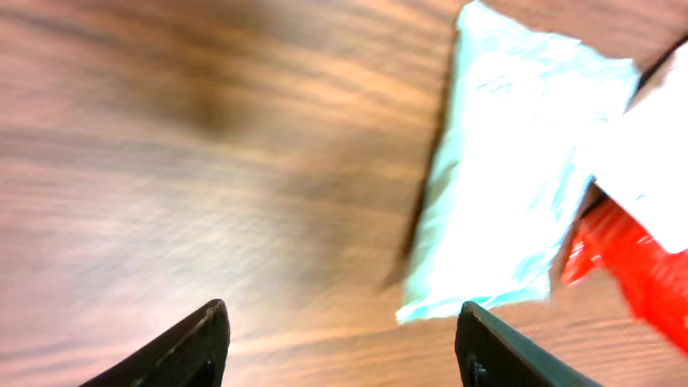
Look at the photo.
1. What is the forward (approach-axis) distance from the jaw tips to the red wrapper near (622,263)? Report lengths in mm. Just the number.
79
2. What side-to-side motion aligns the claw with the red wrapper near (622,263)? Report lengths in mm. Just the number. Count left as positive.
-148
